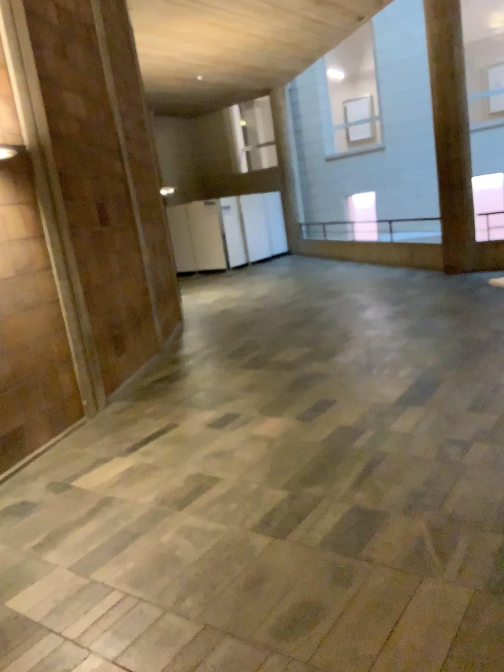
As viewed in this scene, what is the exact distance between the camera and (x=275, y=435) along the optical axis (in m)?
3.89

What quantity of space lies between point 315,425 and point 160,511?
1.34m

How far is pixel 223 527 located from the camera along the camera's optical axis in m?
2.84

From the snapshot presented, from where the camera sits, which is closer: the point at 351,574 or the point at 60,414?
the point at 351,574

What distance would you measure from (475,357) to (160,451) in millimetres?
2806

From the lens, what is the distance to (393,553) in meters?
2.44

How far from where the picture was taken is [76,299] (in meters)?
4.70

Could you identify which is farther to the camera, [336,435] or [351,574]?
[336,435]

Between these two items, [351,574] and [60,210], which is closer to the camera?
[351,574]

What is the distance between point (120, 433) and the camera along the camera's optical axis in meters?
4.37

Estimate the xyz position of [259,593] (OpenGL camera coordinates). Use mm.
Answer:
(28, -1065, -2324)

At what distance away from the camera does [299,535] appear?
2.68m

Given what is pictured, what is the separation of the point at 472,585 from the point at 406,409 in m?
1.88

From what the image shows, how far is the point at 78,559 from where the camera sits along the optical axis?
108 inches

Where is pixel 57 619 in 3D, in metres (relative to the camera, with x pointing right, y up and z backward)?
(-0.81, -1.19, -2.35)

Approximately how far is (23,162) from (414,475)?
3.50 m

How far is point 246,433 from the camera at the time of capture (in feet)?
13.2

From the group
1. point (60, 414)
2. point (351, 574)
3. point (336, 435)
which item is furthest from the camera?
point (60, 414)

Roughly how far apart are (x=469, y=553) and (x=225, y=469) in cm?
155

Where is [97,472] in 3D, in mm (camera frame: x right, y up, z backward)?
(-1020, -906, -3703)

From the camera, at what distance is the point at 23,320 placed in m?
4.13

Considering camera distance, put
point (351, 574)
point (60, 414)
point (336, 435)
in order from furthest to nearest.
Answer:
point (60, 414) → point (336, 435) → point (351, 574)

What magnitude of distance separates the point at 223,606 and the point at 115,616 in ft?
1.47
